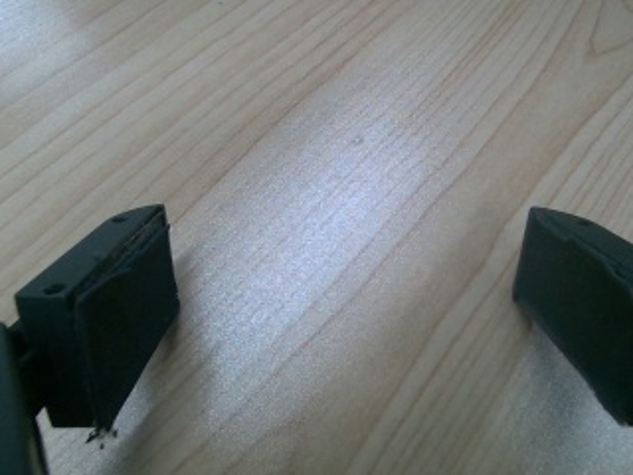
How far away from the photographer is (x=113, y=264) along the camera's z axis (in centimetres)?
7.3

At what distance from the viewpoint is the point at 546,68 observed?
133 millimetres

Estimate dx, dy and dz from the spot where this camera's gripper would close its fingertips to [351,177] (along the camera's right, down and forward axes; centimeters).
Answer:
(-0.1, -1.8, 0.5)

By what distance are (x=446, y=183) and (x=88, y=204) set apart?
9.5 cm

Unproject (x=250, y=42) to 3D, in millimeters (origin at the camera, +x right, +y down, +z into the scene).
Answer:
(-21, -62, 136)

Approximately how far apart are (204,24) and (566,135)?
0.117m

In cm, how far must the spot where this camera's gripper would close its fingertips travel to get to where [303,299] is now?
2.1

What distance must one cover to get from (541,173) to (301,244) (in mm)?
69

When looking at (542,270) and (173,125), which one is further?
(173,125)

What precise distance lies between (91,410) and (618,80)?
0.534 feet

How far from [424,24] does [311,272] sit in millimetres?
93

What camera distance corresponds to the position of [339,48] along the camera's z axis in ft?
0.444

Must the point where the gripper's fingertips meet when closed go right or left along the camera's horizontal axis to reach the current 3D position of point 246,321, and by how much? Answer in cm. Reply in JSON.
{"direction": "left", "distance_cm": 2.7}

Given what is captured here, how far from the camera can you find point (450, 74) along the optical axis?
0.433 feet

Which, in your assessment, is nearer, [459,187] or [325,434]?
[325,434]

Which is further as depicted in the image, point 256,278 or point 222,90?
point 222,90

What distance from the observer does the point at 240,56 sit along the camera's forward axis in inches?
5.25

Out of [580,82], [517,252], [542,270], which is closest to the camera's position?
[542,270]

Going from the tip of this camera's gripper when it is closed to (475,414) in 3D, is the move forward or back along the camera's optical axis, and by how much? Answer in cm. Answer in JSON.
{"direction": "back", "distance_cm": 1.9}

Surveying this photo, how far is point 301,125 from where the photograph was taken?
123 mm

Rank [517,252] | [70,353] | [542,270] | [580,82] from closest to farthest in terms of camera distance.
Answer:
[70,353], [542,270], [517,252], [580,82]

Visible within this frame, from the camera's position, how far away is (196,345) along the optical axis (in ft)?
0.320

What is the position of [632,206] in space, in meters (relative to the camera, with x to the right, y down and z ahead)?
(0.084, -0.008, 0.114)

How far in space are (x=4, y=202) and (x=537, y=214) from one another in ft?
0.421

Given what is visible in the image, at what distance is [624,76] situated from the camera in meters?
0.133

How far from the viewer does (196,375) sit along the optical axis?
3.74 inches

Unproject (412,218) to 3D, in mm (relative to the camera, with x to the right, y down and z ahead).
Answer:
(25, -5, 111)
